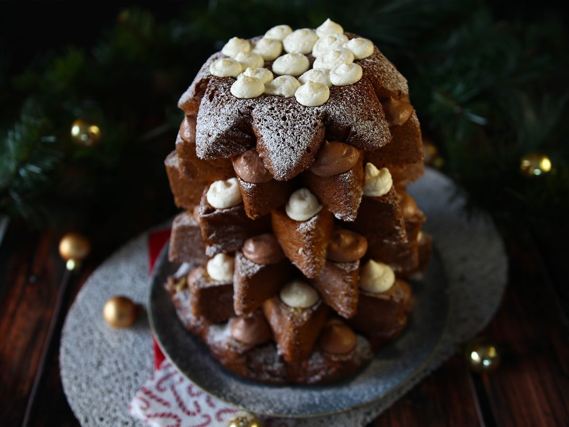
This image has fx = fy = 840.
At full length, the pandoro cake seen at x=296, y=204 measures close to 25.5 cm.
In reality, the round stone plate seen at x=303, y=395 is 21.7 cm wide.
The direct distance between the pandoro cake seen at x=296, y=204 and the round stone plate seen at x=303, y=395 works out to 17.5 cm.
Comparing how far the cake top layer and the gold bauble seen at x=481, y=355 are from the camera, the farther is the gold bauble.
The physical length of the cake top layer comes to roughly 15.2 cm.
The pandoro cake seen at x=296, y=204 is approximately 18.1 cm in width.
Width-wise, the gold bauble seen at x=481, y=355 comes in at 2.8 cm.
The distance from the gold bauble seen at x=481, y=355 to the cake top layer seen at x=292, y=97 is 29.4 cm.
